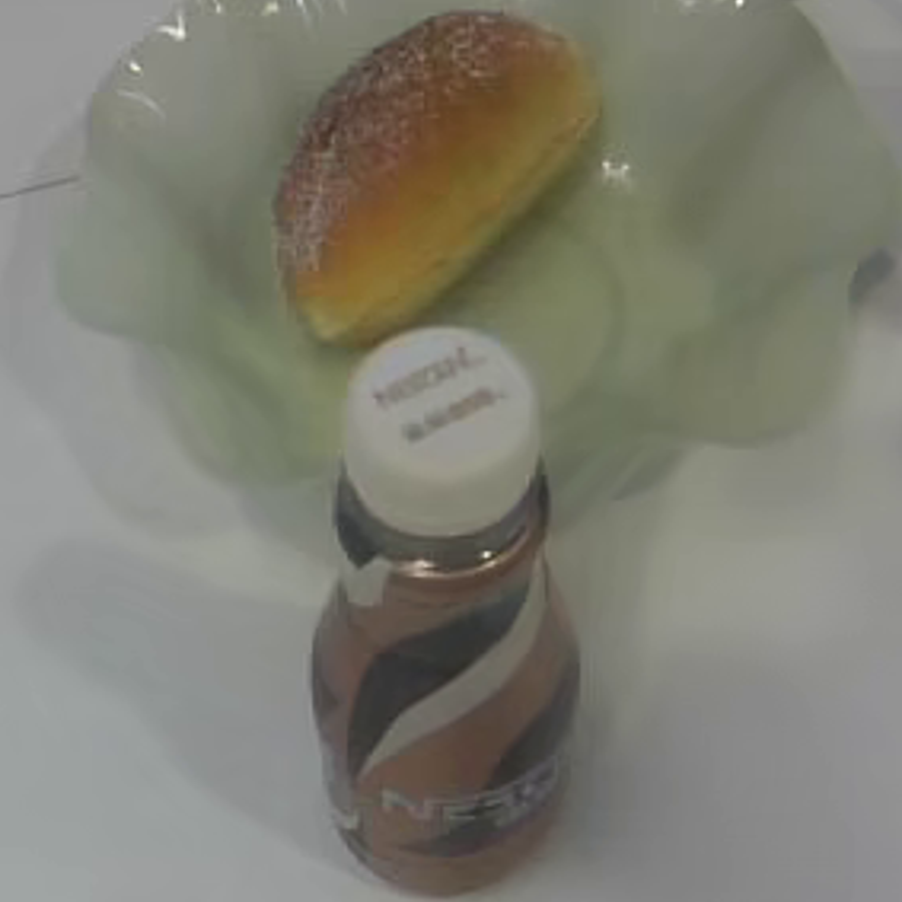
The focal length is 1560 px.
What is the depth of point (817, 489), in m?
0.427
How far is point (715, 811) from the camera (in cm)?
38.6
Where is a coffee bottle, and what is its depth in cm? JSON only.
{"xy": [441, 654], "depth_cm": 28.6}
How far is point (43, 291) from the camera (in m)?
0.482
